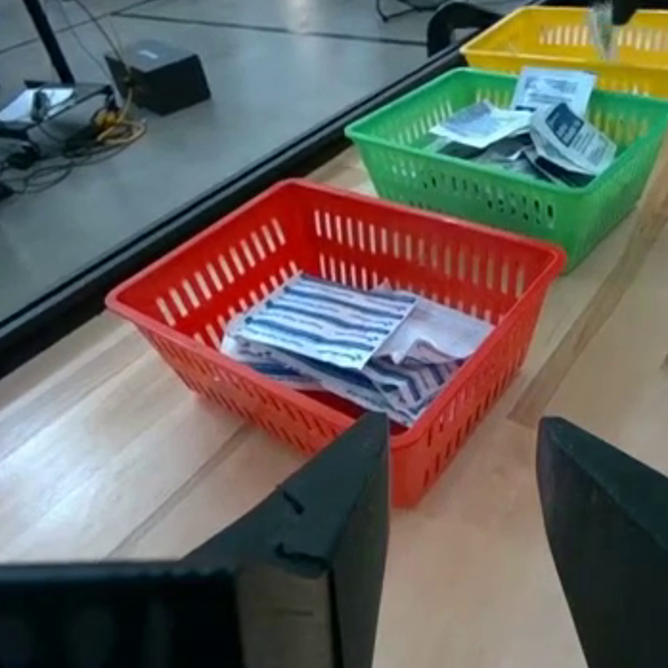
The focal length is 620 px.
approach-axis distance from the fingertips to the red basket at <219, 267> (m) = 0.181
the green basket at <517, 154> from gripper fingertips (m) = 0.254
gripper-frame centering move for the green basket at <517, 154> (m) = 0.046 right and 0.032 up
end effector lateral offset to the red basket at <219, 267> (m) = 0.099 left
